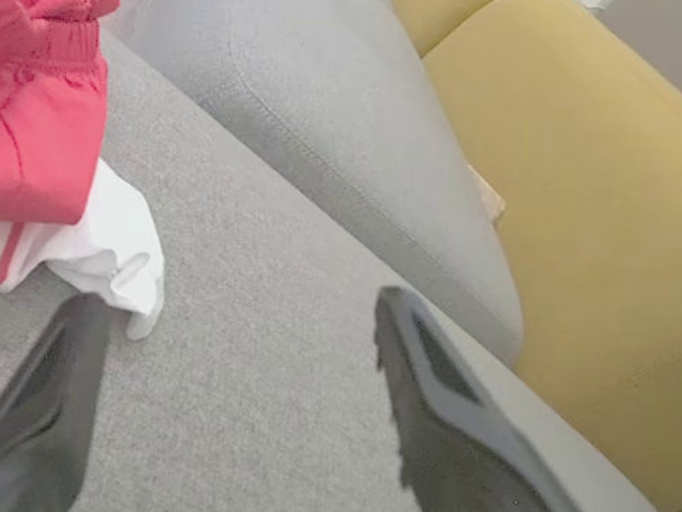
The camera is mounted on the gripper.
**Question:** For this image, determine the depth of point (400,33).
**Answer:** 150.5 centimeters

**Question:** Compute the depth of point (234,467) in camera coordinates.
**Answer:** 26.0 centimeters

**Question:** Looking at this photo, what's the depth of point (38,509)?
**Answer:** 7.3 centimeters

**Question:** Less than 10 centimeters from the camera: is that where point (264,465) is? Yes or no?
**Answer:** no

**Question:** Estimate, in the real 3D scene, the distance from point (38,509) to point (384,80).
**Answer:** 97.8 centimeters

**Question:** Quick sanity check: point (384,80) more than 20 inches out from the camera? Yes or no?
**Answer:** yes

